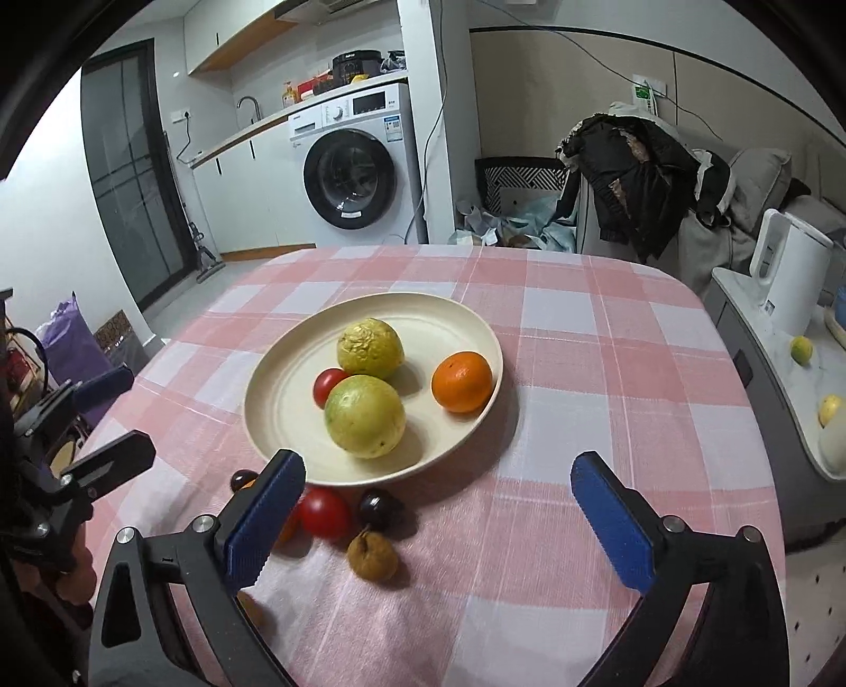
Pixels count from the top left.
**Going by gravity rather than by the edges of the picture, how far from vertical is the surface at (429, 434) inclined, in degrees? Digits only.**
84

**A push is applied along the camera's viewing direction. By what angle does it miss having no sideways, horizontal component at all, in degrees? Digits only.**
53

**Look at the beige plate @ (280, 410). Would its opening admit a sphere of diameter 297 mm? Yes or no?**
no

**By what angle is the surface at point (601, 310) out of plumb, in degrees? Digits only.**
90

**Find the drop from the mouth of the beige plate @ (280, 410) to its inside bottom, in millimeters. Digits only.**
22

